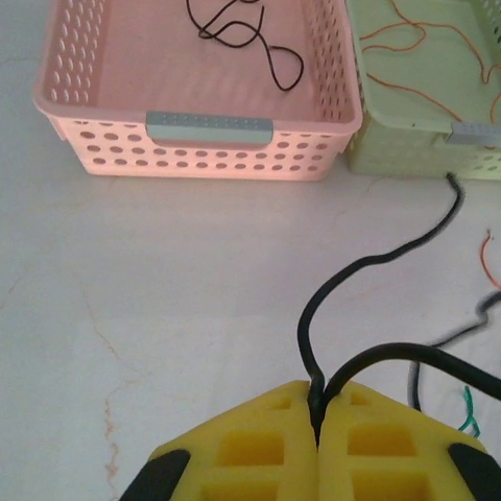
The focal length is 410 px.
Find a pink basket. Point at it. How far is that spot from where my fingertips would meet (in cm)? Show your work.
Where the fingertips would meet: pixel (319, 402), depth: about 9.4 cm
Pink basket: pixel (146, 98), depth: about 35.4 cm
Ahead = object depth - fingertip depth = 35.4 - 9.4 = 26.0 cm
Right of the fingertips: about -14.6 cm
Down from the fingertips: about -16.6 cm
Straight-line distance = sqrt(ahead^2 + right^2 + down^2) = sqrt(26.0^2 + (-14.6)^2 + (-16.6)^2) = 34.1 cm
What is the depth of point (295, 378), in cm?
28.8
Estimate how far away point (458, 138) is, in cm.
31.0
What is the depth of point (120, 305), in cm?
28.4
